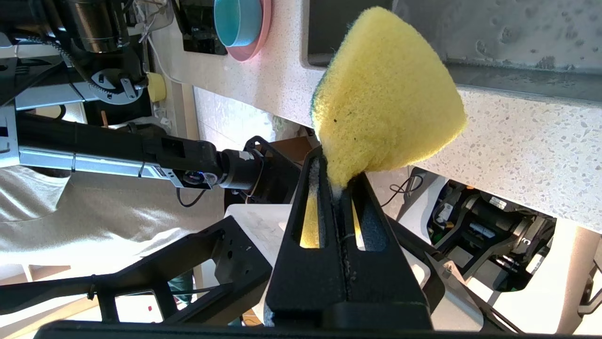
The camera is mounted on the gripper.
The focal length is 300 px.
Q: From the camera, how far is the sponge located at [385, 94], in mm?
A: 109 mm.
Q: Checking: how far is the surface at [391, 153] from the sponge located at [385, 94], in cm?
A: 2.2 cm.
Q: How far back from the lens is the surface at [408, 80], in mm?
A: 108 mm.
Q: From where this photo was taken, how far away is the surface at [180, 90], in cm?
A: 123.1 cm.
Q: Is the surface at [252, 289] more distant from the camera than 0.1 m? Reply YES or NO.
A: YES.
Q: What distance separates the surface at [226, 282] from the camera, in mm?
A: 302 mm.
